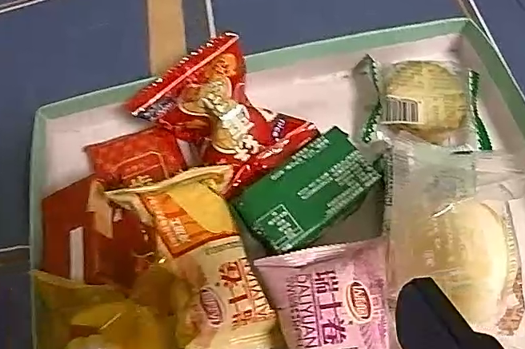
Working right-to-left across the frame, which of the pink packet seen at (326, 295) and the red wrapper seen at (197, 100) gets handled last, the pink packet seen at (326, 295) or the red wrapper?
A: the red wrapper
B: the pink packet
A
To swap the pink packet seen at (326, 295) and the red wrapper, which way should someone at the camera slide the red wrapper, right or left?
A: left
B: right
B
